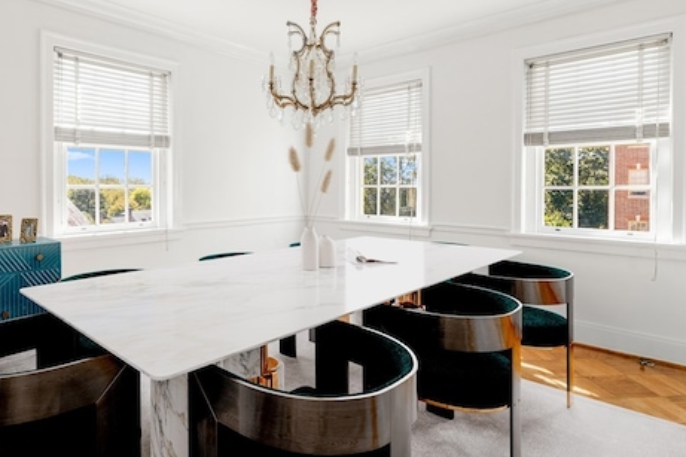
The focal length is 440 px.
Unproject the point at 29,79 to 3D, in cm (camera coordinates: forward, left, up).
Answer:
(321, 241, 114)

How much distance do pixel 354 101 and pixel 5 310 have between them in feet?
8.92

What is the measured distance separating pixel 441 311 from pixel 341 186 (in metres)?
3.12

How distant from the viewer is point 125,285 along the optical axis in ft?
6.67

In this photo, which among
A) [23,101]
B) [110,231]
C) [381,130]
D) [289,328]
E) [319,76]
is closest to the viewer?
[289,328]

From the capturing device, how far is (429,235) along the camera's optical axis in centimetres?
456

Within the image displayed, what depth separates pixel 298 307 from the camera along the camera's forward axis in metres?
1.70

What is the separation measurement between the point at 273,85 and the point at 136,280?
1248 mm

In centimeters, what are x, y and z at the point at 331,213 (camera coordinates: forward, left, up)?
(545, 16, 19)

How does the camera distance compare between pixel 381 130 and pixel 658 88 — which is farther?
pixel 381 130

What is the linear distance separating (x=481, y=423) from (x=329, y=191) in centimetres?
349

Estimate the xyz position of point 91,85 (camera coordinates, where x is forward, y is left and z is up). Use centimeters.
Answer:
(360, 215, 122)

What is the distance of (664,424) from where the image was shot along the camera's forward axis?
2.47 meters

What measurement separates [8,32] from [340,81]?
321cm

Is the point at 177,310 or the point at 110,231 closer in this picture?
the point at 177,310

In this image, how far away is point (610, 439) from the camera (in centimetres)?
231

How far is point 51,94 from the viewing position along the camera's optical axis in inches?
131

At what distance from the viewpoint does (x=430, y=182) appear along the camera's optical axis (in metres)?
4.50

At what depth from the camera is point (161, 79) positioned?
13.4 feet

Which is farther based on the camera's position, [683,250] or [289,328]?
[683,250]

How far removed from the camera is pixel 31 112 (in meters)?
3.25

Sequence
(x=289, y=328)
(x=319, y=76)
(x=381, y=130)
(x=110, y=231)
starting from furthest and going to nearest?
(x=381, y=130)
(x=110, y=231)
(x=319, y=76)
(x=289, y=328)

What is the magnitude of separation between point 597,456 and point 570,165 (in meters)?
2.40
